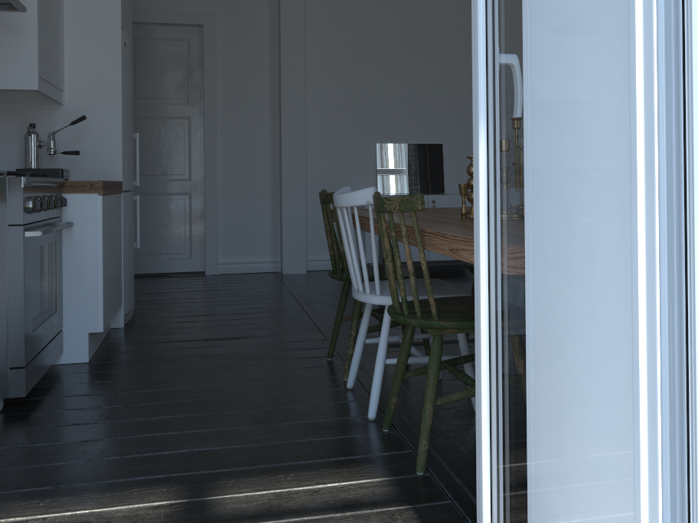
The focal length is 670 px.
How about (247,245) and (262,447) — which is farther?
(247,245)

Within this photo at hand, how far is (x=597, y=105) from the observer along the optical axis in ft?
47.4

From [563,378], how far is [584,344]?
3.07 ft

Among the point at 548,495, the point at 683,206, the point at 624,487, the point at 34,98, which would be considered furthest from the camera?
the point at 624,487

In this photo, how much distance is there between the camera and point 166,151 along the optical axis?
6263 mm

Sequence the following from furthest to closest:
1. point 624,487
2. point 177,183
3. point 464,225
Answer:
point 624,487
point 177,183
point 464,225

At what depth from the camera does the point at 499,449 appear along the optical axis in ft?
40.3

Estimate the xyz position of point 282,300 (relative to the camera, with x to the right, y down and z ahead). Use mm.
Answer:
(-486, 281, 4976)

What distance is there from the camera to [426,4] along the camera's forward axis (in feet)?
21.5

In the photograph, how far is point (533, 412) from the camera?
13.2 meters

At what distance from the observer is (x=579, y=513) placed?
1323 cm

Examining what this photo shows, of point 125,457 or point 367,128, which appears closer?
point 125,457

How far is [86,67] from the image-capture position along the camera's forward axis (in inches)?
154

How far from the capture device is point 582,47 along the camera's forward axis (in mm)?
14061

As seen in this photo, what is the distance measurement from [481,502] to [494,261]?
5664 mm

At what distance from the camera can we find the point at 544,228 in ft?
46.2

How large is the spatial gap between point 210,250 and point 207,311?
1868 millimetres

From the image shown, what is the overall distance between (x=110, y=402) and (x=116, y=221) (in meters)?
1.37

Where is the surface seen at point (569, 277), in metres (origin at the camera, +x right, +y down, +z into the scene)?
(4.66, 0.32, 14.35)

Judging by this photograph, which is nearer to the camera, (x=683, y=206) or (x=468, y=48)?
(x=683, y=206)

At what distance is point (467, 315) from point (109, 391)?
1602 millimetres

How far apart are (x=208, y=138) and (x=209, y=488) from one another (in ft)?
15.4

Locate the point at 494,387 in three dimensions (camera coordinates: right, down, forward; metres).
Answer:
(1.40, 1.19, 6.63)
